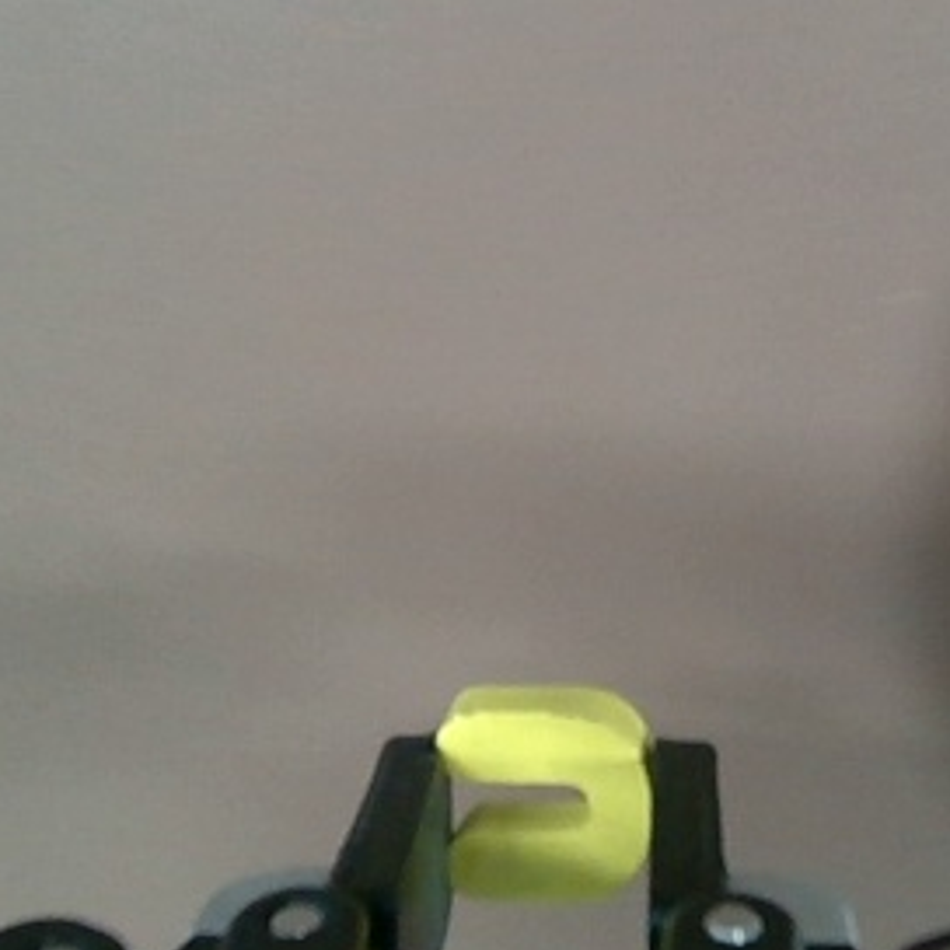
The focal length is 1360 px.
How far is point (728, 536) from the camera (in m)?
0.241
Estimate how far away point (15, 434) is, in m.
0.230
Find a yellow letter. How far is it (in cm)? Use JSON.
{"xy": [546, 773], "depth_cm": 15.0}
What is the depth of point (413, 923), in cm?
13.4
